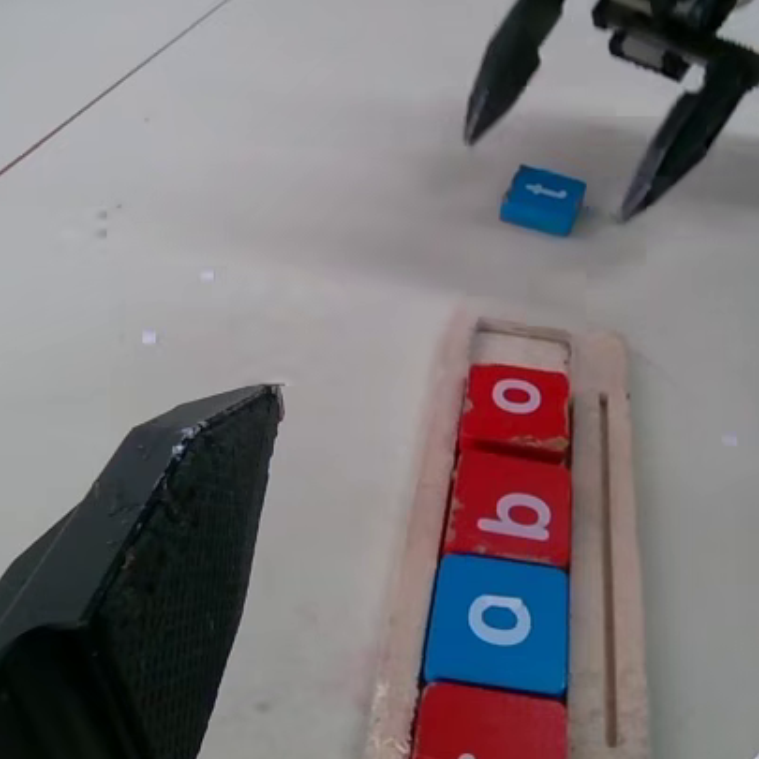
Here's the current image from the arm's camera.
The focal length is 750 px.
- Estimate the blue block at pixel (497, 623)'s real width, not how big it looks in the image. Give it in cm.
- about 3.1 cm
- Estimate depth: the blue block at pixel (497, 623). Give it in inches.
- about 6.6 in
